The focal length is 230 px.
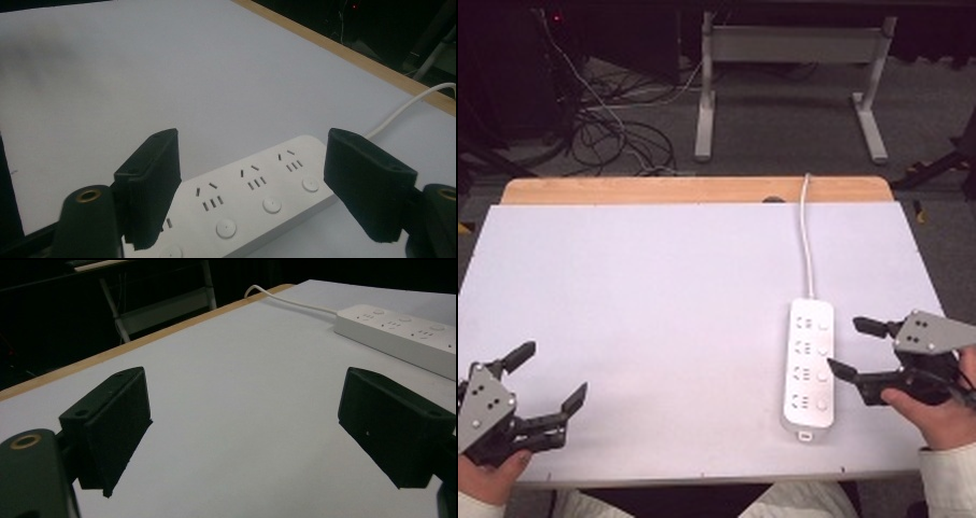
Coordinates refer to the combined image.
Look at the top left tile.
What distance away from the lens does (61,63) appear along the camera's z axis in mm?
349

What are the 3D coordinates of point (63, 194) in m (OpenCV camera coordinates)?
(-0.148, 0.060, 0.209)

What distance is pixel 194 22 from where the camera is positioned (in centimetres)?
49.8

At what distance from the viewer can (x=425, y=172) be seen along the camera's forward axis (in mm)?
269

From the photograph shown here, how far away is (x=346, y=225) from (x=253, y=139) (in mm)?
128

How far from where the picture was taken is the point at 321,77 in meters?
0.388

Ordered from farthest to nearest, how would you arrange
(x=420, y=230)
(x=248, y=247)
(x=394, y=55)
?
(x=394, y=55) → (x=248, y=247) → (x=420, y=230)

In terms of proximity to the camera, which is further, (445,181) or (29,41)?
(29,41)

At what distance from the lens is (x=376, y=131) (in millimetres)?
287

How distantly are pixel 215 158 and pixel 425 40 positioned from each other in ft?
5.333

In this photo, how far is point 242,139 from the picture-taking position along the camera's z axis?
0.277 meters

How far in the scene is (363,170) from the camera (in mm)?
79

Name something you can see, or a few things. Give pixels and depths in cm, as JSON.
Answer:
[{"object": "power strip", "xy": [251, 188], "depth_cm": 19.7}]

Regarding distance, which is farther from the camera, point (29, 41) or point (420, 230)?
point (29, 41)

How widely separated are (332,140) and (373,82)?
0.370 metres

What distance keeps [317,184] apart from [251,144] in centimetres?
9.1

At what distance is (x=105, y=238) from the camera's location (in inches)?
1.94

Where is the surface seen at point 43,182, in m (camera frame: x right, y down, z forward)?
(-0.171, 0.050, 0.215)
